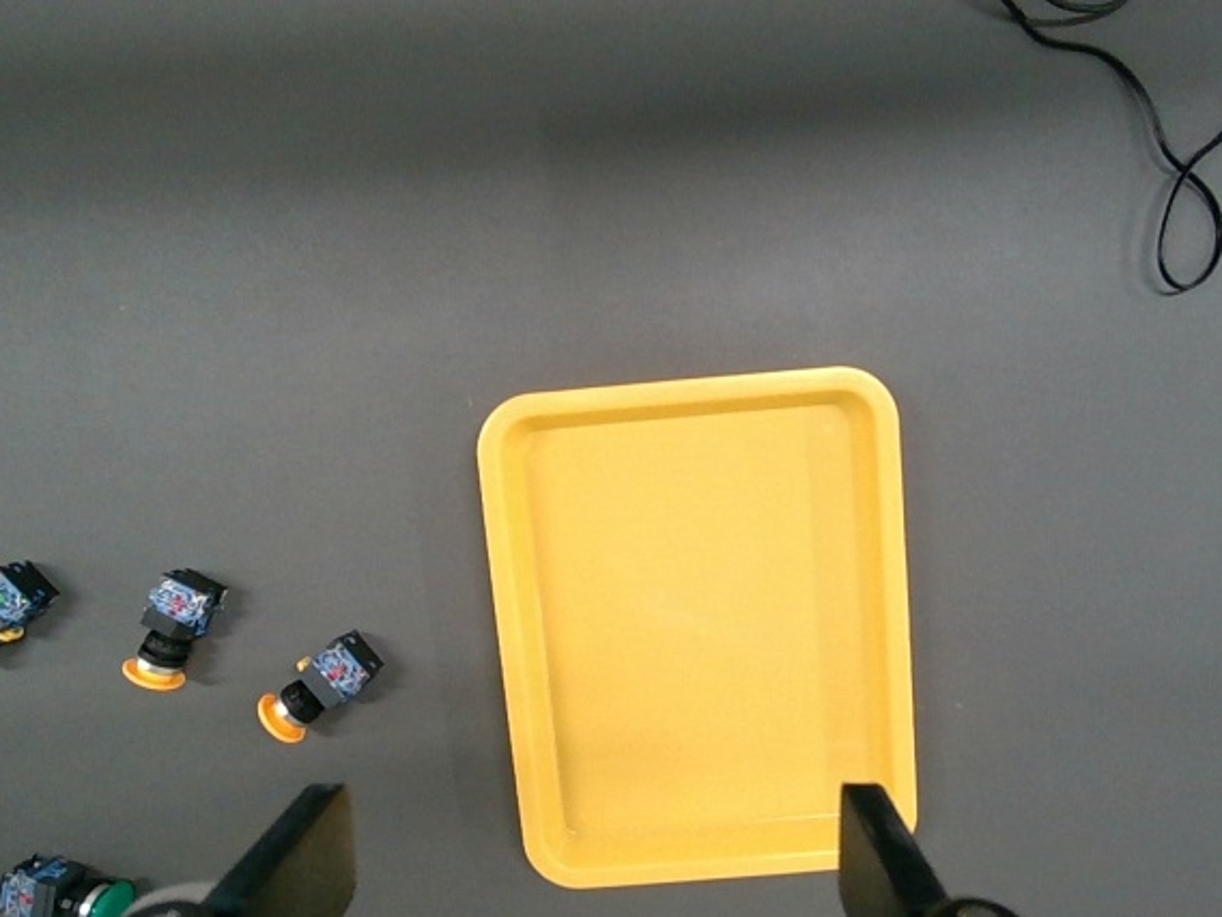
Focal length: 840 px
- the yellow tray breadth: 0.26 m
